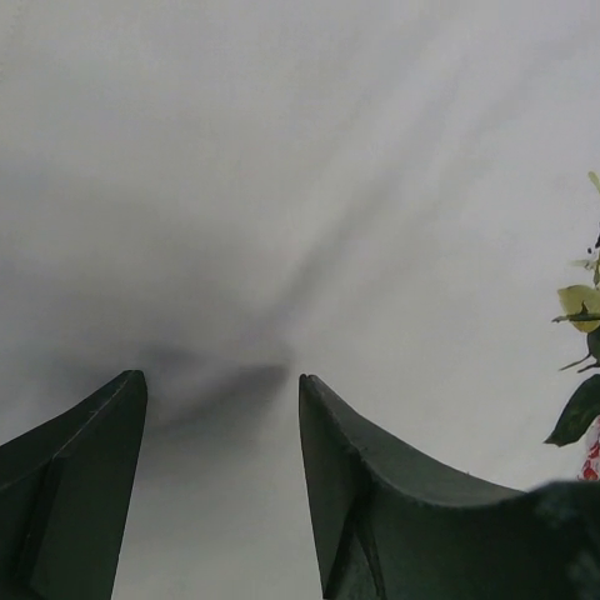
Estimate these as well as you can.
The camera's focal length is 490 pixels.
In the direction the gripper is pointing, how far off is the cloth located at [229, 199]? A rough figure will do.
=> approximately 0.04 metres
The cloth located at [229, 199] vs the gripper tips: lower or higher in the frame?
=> higher
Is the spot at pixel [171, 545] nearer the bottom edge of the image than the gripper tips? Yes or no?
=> yes
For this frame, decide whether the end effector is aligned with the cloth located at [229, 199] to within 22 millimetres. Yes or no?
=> no
